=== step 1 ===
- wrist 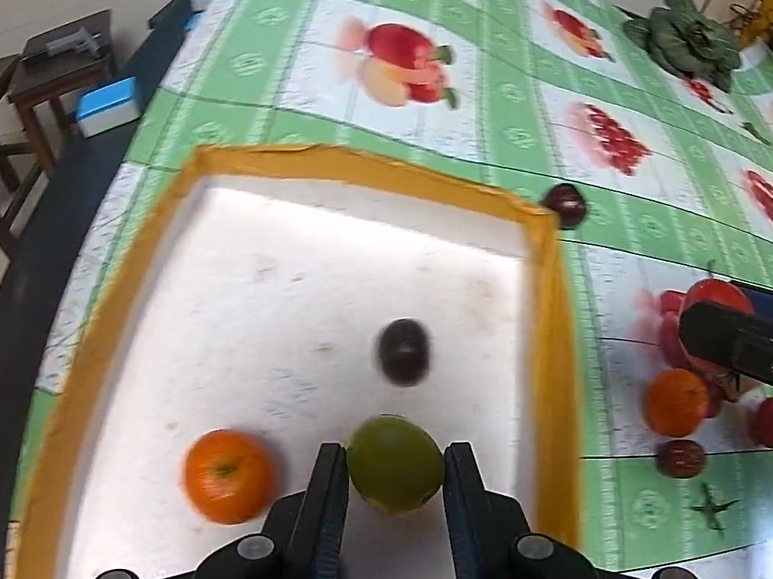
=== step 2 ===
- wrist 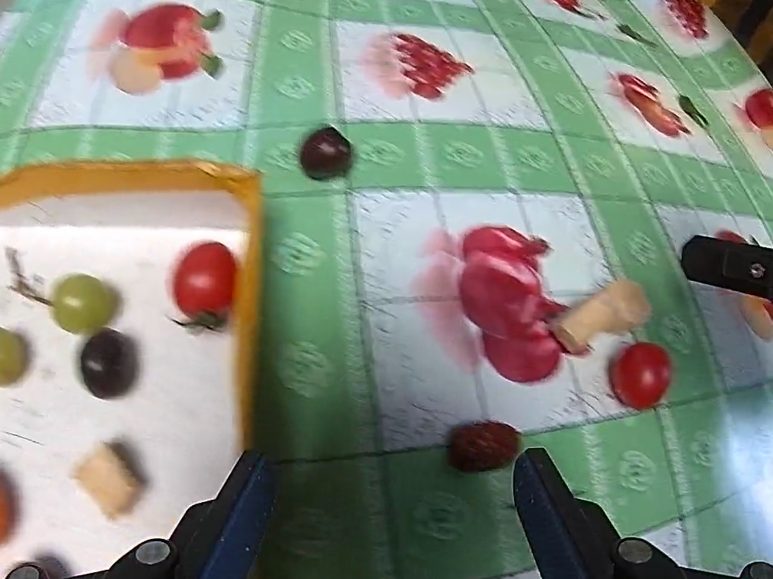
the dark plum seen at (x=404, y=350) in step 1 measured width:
0.9 inches
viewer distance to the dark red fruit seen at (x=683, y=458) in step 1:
8.0 inches
